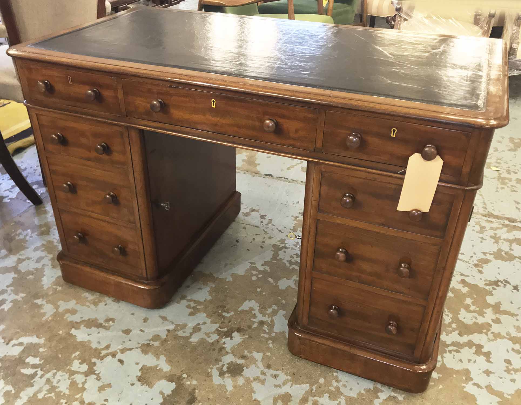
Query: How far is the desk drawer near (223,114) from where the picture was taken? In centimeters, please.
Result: 150.1 centimeters
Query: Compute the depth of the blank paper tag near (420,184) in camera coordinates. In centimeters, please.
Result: 140.3 centimeters
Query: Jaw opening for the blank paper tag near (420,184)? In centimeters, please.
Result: 6.5 centimeters
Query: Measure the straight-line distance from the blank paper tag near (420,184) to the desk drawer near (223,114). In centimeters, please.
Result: 44.2 centimeters
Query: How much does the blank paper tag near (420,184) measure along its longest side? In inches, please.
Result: 4.8 inches
